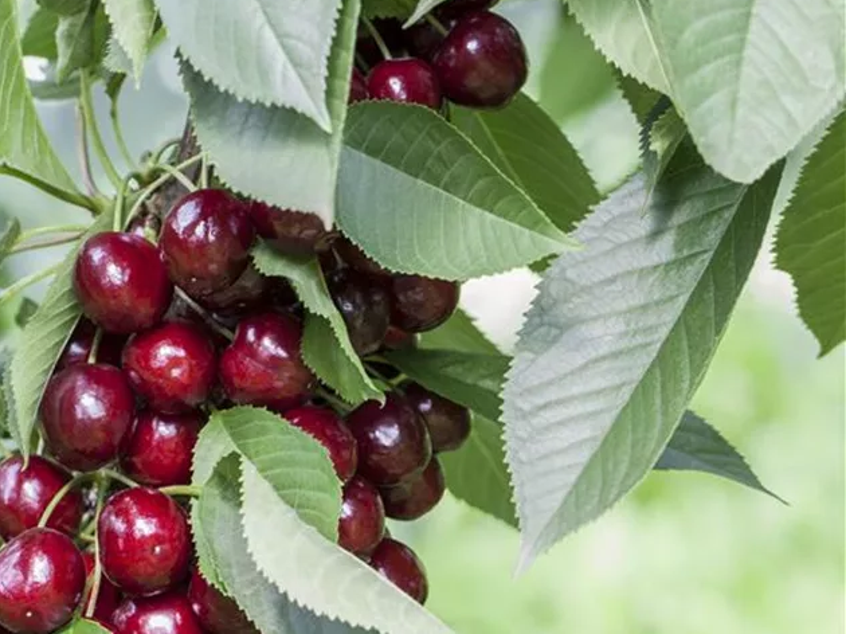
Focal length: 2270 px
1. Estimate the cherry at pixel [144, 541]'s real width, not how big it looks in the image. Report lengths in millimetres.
Approximately 25 millimetres.
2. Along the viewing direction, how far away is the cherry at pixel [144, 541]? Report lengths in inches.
Somewhere near 21.0 inches.
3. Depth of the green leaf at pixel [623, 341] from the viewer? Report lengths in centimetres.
52.8 centimetres from the camera.
